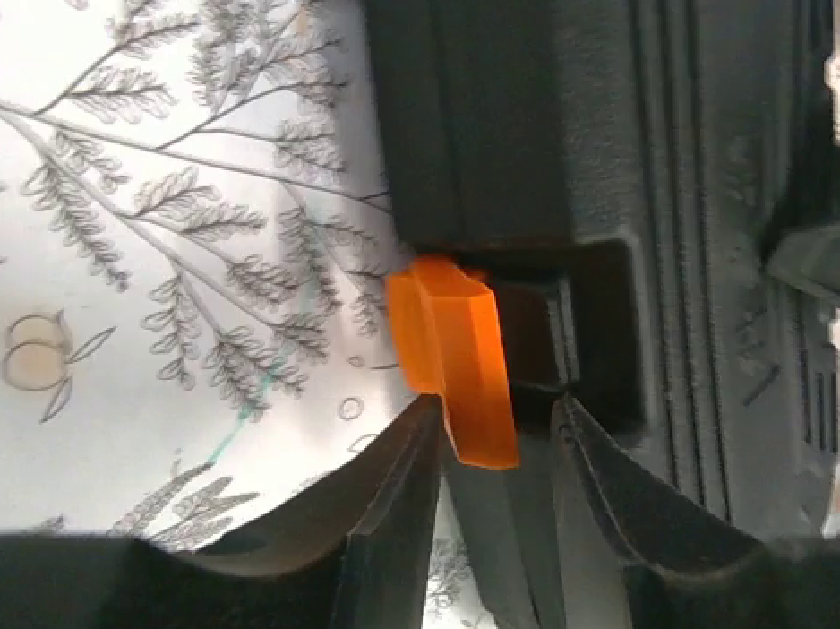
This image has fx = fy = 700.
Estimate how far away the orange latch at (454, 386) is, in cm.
15.6
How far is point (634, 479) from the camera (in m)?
0.097
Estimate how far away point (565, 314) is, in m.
0.149
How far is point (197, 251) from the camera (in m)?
0.140
